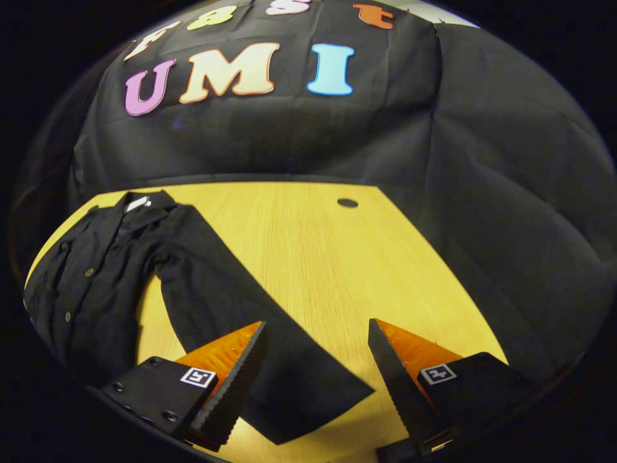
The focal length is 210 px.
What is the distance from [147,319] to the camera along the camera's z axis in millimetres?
195

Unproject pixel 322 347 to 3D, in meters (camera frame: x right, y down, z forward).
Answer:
(0.015, 0.146, 0.203)

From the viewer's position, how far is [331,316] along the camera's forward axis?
24.3 centimetres

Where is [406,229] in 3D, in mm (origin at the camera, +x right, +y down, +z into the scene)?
(224, -9, 450)

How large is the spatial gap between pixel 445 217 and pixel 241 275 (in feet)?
2.620

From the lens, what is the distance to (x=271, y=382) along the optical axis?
0.156m

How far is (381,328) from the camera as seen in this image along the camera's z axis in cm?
12.0

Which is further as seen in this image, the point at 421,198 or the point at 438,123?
the point at 421,198

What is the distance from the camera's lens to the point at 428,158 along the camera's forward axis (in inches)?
30.69

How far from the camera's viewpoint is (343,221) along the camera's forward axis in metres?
0.451

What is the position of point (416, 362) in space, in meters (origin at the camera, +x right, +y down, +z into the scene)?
(0.055, 0.073, 0.077)

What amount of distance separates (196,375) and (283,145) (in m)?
0.802

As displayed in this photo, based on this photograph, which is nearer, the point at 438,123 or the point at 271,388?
the point at 271,388

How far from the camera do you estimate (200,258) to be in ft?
1.014

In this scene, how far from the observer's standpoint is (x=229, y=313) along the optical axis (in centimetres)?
23.0

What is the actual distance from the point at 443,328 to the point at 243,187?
59.7 cm

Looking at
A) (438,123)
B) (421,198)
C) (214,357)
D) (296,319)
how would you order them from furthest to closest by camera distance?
(421,198) > (438,123) > (296,319) > (214,357)

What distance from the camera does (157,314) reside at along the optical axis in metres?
0.206

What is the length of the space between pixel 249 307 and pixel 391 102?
0.880 metres

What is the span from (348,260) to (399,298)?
110 mm

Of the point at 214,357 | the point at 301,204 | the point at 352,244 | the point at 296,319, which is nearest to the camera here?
the point at 214,357

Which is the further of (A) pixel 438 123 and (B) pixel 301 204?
(A) pixel 438 123

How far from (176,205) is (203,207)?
0.257 ft
